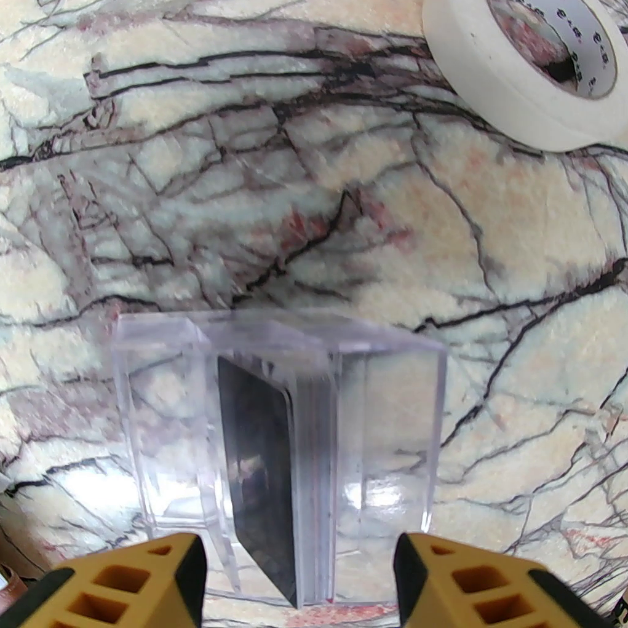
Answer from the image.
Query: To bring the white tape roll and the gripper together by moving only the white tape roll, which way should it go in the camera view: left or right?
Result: left
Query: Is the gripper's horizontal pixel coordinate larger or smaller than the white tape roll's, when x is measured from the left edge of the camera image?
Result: smaller
